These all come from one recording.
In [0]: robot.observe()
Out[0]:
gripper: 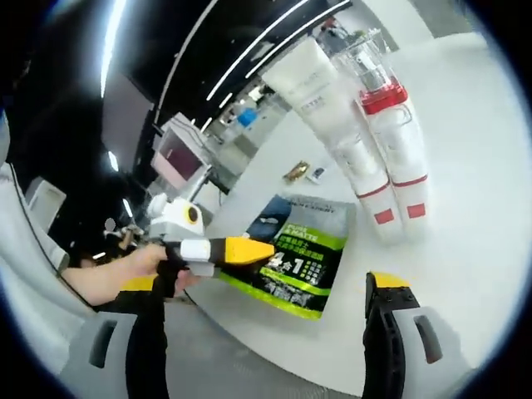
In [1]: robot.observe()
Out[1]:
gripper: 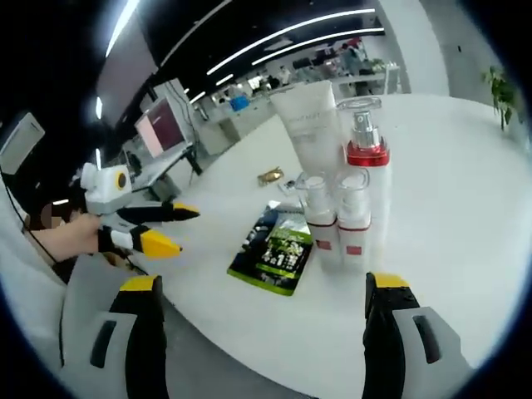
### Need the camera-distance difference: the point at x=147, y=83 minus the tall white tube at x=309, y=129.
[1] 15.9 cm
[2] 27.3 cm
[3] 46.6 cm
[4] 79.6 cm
2

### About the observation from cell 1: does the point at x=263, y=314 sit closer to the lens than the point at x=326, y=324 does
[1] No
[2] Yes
1

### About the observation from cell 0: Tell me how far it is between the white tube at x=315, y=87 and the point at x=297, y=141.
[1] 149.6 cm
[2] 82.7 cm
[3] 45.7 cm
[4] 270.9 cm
3

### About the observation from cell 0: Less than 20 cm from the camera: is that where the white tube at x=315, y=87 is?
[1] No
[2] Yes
2

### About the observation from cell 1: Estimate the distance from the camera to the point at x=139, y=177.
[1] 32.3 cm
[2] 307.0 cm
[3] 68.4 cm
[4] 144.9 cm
3

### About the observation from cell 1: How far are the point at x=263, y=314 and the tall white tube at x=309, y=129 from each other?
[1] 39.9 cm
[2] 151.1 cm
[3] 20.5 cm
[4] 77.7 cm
3

